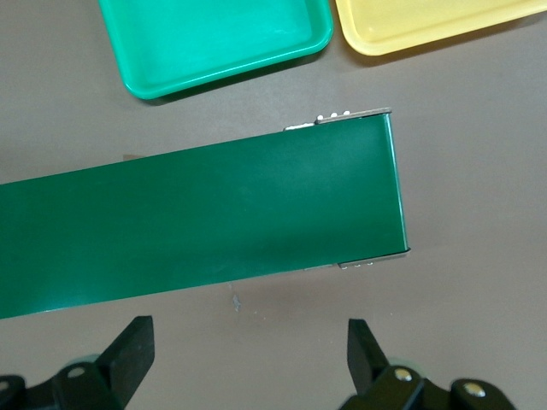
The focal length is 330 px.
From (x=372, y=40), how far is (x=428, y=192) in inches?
7.79

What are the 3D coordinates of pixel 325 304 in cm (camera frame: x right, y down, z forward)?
(6.6, 13.0, 43.7)

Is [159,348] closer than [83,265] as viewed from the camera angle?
No

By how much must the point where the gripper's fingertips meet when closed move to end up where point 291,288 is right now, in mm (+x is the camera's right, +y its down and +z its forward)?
(32, 48, 272)

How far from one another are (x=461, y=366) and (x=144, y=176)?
0.474 metres

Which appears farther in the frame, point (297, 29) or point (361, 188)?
point (297, 29)

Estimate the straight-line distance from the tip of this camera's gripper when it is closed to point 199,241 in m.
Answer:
0.207

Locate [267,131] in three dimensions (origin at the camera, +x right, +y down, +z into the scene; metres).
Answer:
(-0.011, -0.093, 0.413)

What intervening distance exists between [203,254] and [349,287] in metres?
0.198

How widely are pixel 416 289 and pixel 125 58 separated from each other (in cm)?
46.1

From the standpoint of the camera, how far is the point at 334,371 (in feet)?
1.474

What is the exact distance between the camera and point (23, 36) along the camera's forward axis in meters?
0.405

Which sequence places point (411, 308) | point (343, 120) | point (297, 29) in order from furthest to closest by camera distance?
point (411, 308)
point (297, 29)
point (343, 120)

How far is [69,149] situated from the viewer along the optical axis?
1.380 ft

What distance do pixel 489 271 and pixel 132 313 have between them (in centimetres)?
47.6

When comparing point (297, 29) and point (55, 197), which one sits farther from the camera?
point (297, 29)

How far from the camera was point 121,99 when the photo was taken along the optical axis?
0.412 metres

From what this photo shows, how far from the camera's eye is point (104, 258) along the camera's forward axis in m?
0.360

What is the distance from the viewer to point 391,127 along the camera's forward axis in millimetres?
348

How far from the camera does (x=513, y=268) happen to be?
42.6 centimetres

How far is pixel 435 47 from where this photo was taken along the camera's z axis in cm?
39.5

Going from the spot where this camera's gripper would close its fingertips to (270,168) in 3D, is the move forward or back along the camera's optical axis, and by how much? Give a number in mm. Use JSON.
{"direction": "forward", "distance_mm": 184}

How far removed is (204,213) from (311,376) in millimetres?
276

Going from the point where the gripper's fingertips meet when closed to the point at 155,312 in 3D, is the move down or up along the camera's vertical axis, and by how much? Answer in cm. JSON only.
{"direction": "down", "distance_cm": 8.3}

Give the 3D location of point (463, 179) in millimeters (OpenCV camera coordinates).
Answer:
(237, -34, 413)

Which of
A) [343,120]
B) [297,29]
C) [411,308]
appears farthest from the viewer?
[411,308]

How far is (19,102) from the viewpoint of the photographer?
415 millimetres
